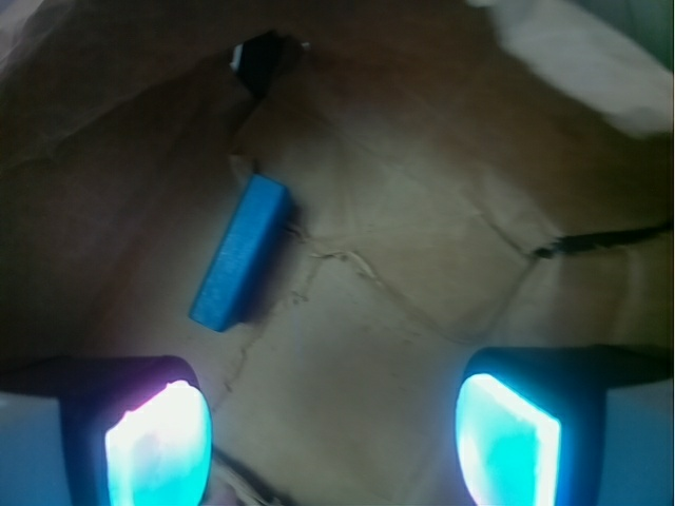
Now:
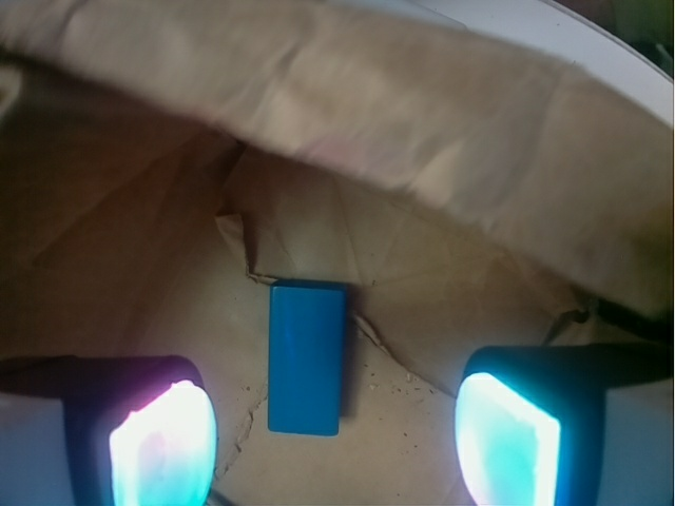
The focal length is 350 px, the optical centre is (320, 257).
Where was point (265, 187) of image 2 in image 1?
[273, 138]
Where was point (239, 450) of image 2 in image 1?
[229, 390]
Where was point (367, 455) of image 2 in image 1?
[359, 390]
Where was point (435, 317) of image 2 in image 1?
[422, 261]
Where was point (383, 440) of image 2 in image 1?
[374, 374]
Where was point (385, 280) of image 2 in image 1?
[379, 228]
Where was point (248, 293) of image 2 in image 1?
hidden
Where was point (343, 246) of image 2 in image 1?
[342, 195]
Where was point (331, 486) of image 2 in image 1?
[323, 423]
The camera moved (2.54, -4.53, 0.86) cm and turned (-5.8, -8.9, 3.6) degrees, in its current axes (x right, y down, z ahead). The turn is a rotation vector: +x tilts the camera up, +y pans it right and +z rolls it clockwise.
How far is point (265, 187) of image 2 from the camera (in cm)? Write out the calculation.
Match in image 1: (273, 138)
Lens distortion: small
Corrected for the turn = (273, 138) rotated by (5.8, 8.9, -3.6) degrees = (318, 100)
Disparity in y = 100 - 187 = -87 px
Pixels from centre = 100 - 257 = -157 px
Depth = (focal length * move down - pixels from centre * move ahead) / disparity = (350 * (-4.53) - (-157) * 0.86) / (-87) = (-1585.5 - (-135.02)) / (-87) = -1450.48 / (-87) = 16.7 cm
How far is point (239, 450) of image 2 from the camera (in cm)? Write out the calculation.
Match in image 1: (229, 390)
Lens distortion: small
Corrected for the turn = (229, 390) rotated by (5.8, 8.9, -3.6) degrees = (294, 351)
Disparity in y = 351 - 450 = -99 px
Pixels from centre = 351 - 257 = 94 px
Depth = (focal length * move down - pixels from centre * move ahead) / disparity = (350 * (-4.53) - 94 * 0.86) / (-99) = (-1585.5 - 80.84) / (-99) = -1666.34 / (-99) = 16.8 cm
